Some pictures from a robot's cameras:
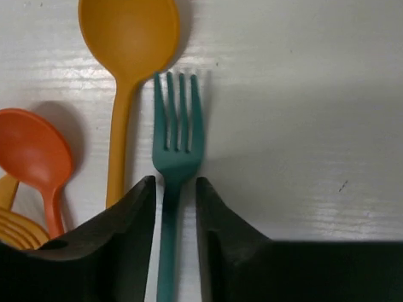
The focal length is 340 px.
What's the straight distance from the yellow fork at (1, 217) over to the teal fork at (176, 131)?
97 millimeters
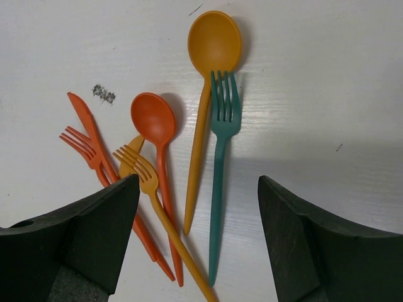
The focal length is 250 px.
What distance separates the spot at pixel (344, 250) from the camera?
55 millimeters
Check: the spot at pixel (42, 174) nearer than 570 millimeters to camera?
yes
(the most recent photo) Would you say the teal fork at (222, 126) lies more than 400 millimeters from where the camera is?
no
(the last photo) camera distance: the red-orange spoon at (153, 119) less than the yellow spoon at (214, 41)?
no
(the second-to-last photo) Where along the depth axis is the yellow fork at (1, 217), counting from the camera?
160 millimeters
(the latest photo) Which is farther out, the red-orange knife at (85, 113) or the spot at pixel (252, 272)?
the red-orange knife at (85, 113)
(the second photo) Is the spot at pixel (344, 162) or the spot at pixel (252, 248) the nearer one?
the spot at pixel (344, 162)
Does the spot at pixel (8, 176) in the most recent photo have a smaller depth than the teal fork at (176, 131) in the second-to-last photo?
no
